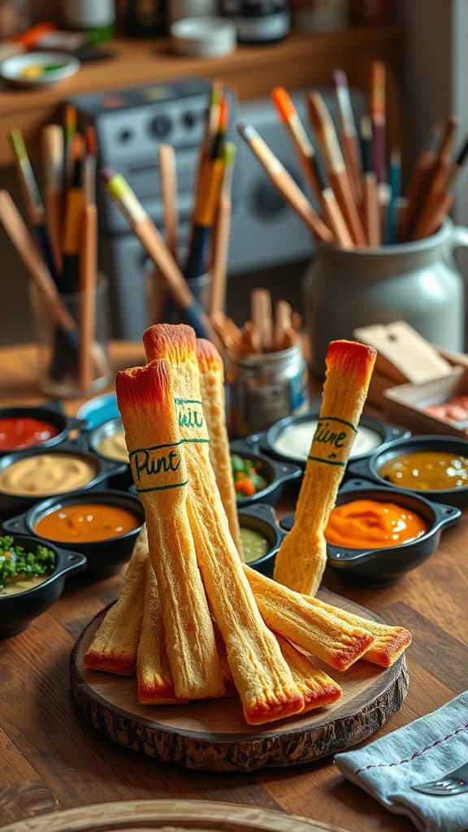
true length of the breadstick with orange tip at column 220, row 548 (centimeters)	19.6
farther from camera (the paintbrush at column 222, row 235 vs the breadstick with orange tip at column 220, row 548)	paintbrush
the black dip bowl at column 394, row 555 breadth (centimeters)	7.4
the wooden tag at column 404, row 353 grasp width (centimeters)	3.3
